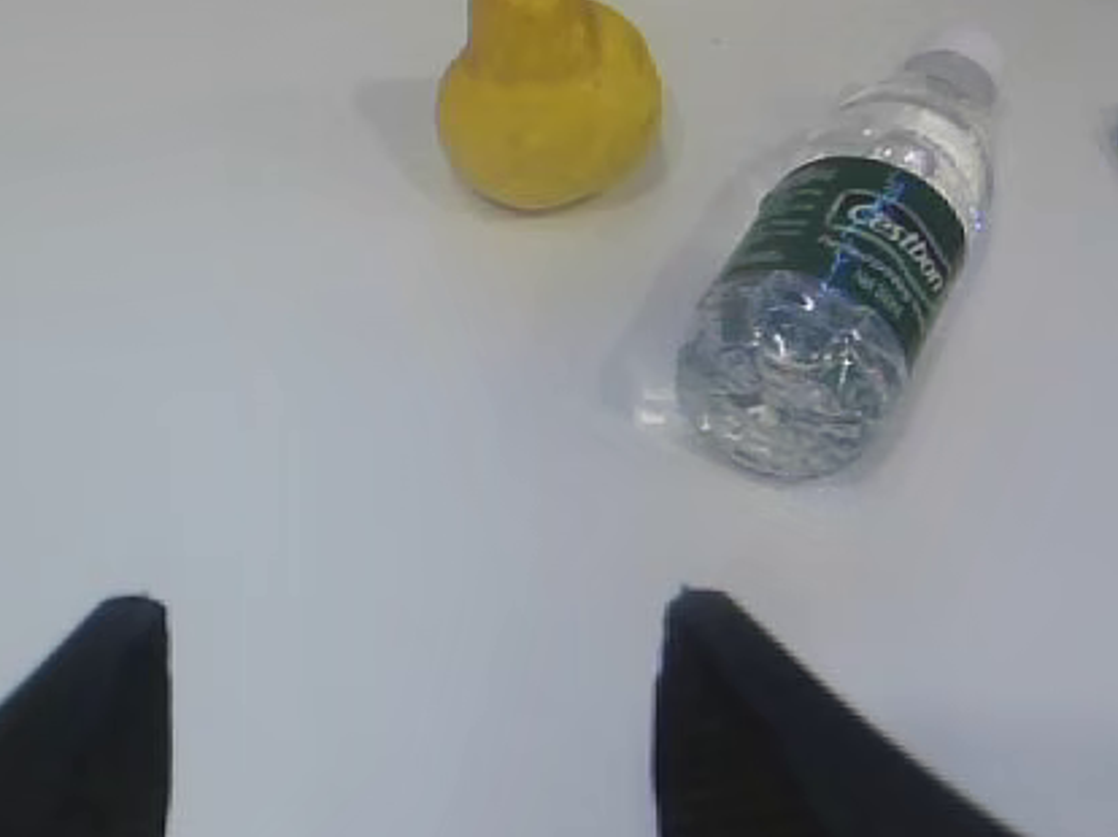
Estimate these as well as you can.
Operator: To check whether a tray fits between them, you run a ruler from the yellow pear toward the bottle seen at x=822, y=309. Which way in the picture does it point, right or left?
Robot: right
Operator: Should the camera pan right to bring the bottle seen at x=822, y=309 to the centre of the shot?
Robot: yes
